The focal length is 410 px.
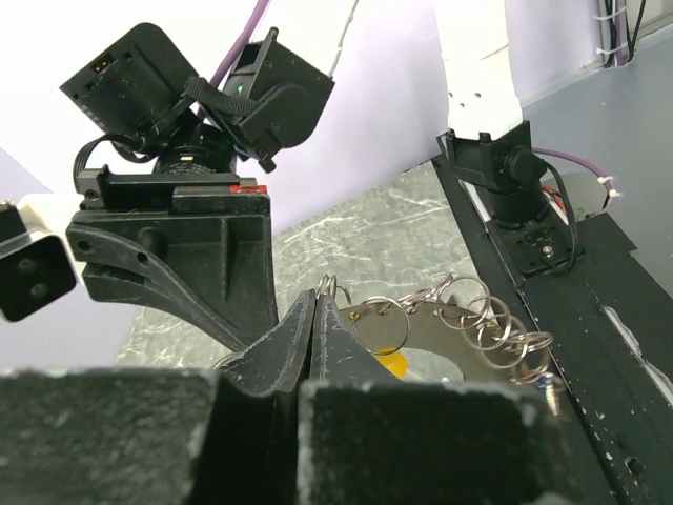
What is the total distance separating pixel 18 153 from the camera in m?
0.77

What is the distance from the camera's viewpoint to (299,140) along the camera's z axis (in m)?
0.29

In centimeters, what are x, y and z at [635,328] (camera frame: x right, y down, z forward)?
(27.6, 6.7, 37.3)

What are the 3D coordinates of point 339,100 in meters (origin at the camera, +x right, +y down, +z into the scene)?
(0.007, -0.273, 0.725)

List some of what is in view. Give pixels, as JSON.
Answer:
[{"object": "yellow tag", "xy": [392, 364]}]

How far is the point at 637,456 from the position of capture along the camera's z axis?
0.32 meters

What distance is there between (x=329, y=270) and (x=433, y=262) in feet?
0.59

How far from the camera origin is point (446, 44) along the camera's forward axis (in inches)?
15.85

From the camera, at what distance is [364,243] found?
673 millimetres

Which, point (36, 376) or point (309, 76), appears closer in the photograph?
point (36, 376)

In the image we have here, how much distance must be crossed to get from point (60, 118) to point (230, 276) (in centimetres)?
73.1

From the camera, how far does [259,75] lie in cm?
27.0

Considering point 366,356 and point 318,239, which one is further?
point 318,239

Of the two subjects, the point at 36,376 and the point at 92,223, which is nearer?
the point at 36,376

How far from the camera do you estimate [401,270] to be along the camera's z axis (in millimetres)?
586

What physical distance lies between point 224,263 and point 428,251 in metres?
0.42

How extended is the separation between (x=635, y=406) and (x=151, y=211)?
15.52 inches

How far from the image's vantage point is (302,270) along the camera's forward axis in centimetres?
70.8
